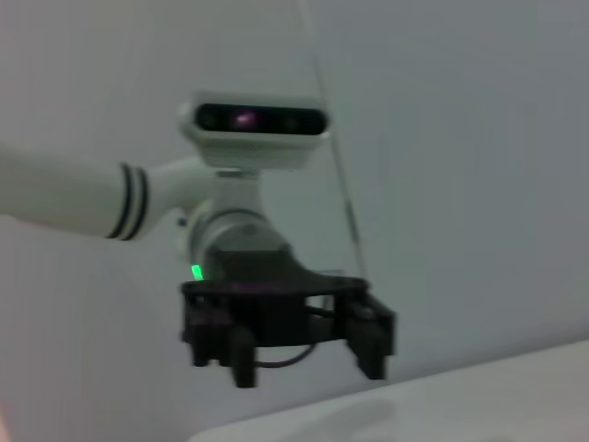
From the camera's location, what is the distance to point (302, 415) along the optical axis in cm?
72.8

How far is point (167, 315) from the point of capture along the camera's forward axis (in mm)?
707

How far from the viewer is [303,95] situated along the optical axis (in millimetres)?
703

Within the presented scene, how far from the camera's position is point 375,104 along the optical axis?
709 mm

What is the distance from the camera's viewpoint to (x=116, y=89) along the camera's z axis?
68.8 centimetres

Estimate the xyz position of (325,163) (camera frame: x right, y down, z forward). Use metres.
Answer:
(0.032, -0.058, 0.710)

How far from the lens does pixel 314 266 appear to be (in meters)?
0.718

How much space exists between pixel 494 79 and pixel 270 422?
0.423 metres

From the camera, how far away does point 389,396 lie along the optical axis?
728 millimetres

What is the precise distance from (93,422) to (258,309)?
1.277 ft

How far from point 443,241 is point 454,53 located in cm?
19.1

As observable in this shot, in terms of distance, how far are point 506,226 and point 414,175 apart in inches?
4.45

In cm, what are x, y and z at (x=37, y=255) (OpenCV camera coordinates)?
(-24.7, 3.3, 69.0)

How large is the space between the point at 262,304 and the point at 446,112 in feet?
1.281

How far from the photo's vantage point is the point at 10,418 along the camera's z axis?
707 millimetres

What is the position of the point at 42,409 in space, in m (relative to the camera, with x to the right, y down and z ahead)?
(-0.250, 0.187, 0.708)

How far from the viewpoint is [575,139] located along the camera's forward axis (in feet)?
2.386

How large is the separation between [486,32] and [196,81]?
295mm
